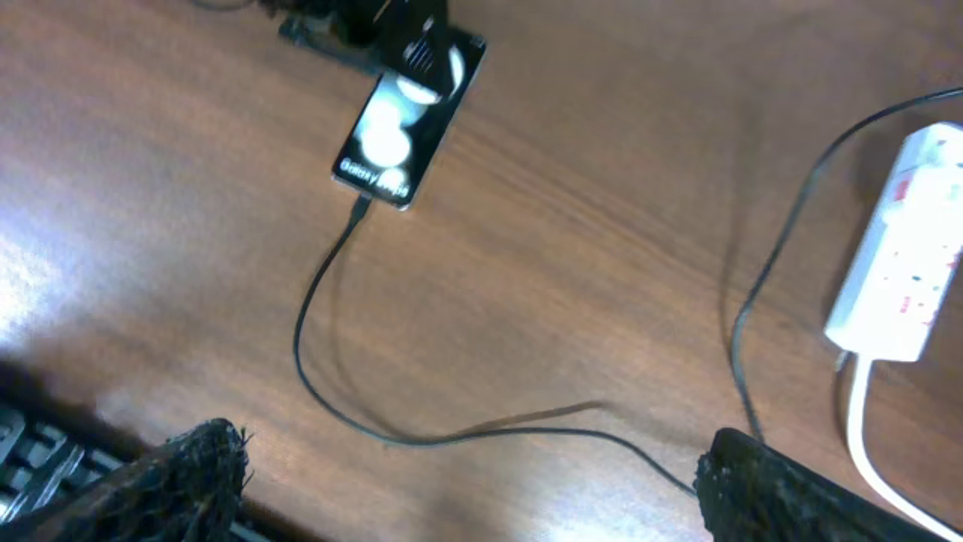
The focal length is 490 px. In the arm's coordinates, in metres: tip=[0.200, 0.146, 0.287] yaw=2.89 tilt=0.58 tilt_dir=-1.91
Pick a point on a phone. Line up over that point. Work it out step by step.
Phone: pixel (388, 149)
Where the gripper would land: (457, 370)
Gap right in the picture ≈ -0.058 m
Gap up in the picture ≈ 0.179 m
Picture right, in the arm's axes = (cos(yaw), sin(yaw)) = (cos(2.89), sin(2.89)) = (-0.969, 0.249)
Picture up, in the arm's axes = (-sin(yaw), cos(yaw)) = (-0.249, -0.969)
Move = gap right · picture right + gap up · picture up = -0.058 · (-0.969, 0.249) + 0.179 · (-0.249, -0.969) = (0.012, -0.188) m
Target = tip + move = (0.200, 0.146) + (0.012, -0.188) = (0.212, -0.042) m
Distance to move = √(0.012² + (-0.188)²) = 0.188 m
Lined up already (within 0.02 m)? 0.188 ≥ 0.02, so no
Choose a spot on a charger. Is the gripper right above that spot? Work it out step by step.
Charger: pixel (891, 298)
Where the gripper would land: (457, 370)
Gap right in the picture ≈ 0.347 m
Gap up in the picture ≈ 0.058 m
Picture right, in the arm's axes = (cos(yaw), sin(yaw)) = (cos(2.89), sin(2.89)) = (-0.969, 0.249)
Picture up, in the arm's axes = (-sin(yaw), cos(yaw)) = (-0.249, -0.969)
Move = gap right · picture right + gap up · picture up = 0.347 · (-0.969, 0.249) + 0.058 · (-0.249, -0.969) = (-0.351, 0.030) m
Target = tip + move = (0.200, 0.146) + (-0.351, 0.030) = (-0.151, 0.176) m
Distance to move = √((-0.351)² + 0.030²) = 0.352 m
Lined up (within 0.02 m)? 0.352 ≥ 0.02, so no
